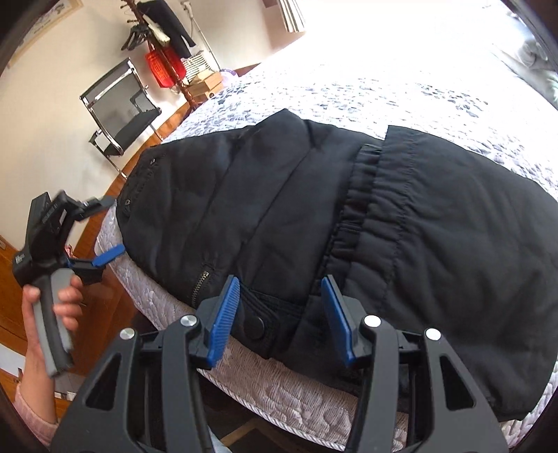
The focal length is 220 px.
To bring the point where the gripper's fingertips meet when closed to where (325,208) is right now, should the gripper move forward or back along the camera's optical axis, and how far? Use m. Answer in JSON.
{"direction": "forward", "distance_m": 0.032}

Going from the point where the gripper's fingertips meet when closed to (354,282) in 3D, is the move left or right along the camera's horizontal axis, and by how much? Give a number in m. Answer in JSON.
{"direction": "right", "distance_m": 0.043}

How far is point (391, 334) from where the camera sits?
0.206 ft

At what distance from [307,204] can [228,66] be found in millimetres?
2821

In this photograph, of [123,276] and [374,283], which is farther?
[123,276]

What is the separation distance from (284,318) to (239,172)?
151 millimetres

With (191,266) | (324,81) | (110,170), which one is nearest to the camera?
(191,266)

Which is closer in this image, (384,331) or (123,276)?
(384,331)

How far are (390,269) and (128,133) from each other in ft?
6.016

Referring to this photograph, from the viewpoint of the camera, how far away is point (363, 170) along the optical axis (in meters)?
0.160

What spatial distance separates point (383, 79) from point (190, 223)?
1.637 ft

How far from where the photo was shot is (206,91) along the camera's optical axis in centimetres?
181.8

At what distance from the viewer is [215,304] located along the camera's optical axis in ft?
0.295

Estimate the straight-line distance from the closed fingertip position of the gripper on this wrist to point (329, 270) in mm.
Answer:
34

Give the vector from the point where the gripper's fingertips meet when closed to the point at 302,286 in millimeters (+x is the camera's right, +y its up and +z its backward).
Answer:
(14, -3, -14)

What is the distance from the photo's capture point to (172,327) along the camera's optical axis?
0.068 m

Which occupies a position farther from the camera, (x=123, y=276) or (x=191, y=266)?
(x=123, y=276)

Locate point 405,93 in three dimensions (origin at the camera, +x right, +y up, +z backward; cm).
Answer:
(24.5, 26.5, -30.3)

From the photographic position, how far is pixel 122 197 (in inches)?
12.68

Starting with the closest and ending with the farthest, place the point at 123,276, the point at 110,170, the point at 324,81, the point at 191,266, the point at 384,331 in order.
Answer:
the point at 384,331, the point at 191,266, the point at 123,276, the point at 324,81, the point at 110,170

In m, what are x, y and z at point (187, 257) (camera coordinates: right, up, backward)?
(-0.094, -0.029, -0.200)

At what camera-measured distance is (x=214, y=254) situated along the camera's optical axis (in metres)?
0.186

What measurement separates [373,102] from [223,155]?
0.904 feet

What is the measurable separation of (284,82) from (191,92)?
6.404ft

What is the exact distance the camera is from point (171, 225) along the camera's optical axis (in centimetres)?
23.1

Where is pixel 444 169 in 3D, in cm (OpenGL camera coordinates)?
(12.5, 4.5, -12.3)

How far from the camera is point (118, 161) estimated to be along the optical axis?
150.3 cm
